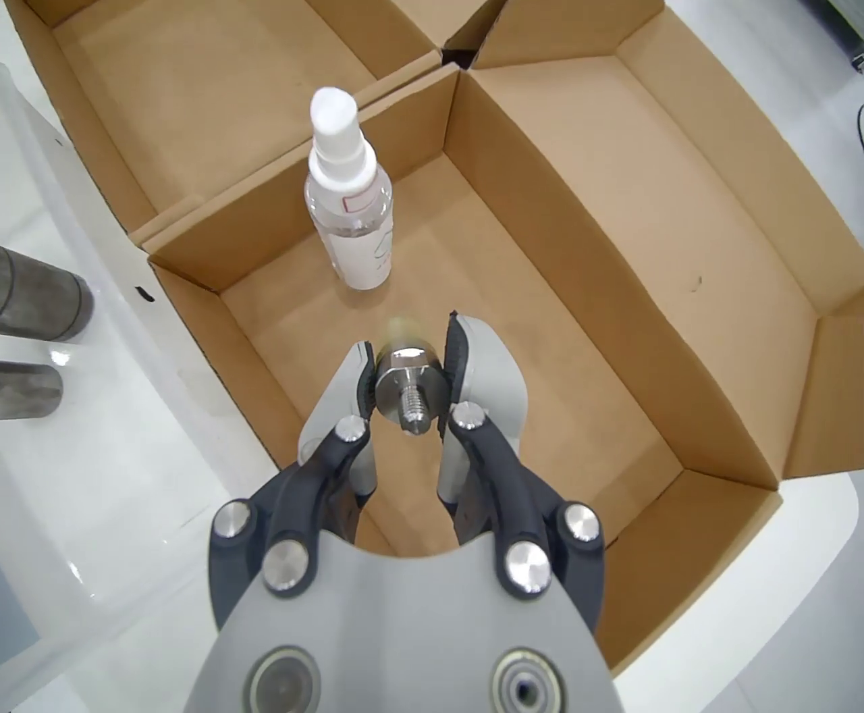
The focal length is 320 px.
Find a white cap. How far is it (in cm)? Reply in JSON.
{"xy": [343, 164], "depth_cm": 11.5}
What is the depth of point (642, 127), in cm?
23.9
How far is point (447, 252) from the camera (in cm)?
23.9
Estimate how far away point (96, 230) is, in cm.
16.1
